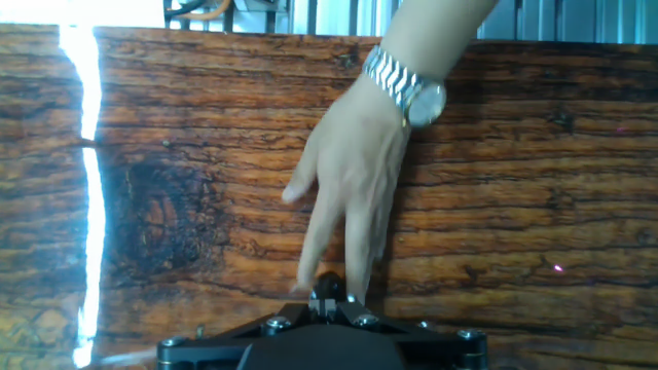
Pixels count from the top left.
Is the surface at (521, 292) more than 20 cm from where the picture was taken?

Yes.

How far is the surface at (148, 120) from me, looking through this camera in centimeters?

Looks like 43.6 cm.

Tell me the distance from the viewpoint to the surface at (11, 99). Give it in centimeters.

It's roughly 43.1 cm from the lens.

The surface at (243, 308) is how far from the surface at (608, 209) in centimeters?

They're about 36.1 cm apart.

